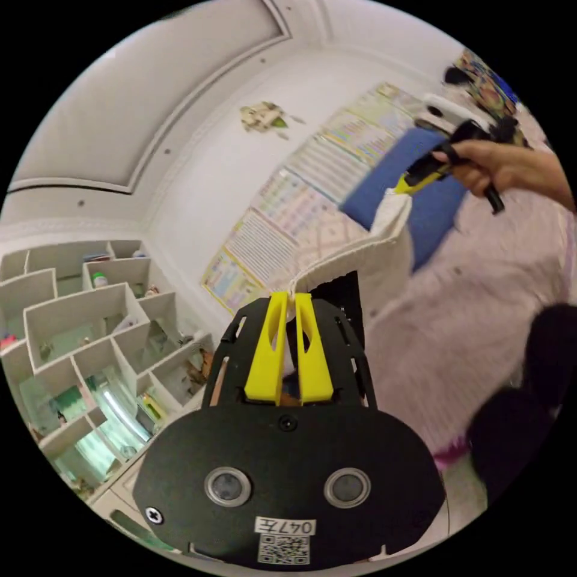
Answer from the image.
Question: Let me check the distance from the spot at pixel (355, 163) to the spot at pixel (235, 226).
A) 3432 millimeters
B) 6805 millimeters
C) 873 millimeters
D) 1731 millimeters
Answer: D

Question: Estimate depth: the spot at pixel (402, 308).
A) 292 millimeters
B) 716 millimeters
C) 1120 millimeters
D) 457 millimeters
Answer: C

Question: Looking at this photo, what's the depth of the spot at pixel (419, 294)?
A) 703 millimeters
B) 474 millimeters
C) 1041 millimeters
Answer: C

Question: I'd like the distance from the camera to the spot at pixel (355, 163).
A) 713 millimeters
B) 1066 millimeters
C) 476 millimeters
D) 1595 millimeters
Answer: D

Question: I need the depth offset of the spot at pixel (235, 226) relative to the spot at pixel (414, 374), please.
A) 2951 millimeters
B) 322 millimeters
C) 675 millimeters
D) 1411 millimeters
Answer: D

Question: What's the depth of the spot at pixel (407, 414) in this frame?
A) 245 millimeters
B) 356 millimeters
C) 517 millimeters
D) 168 millimeters
Answer: C

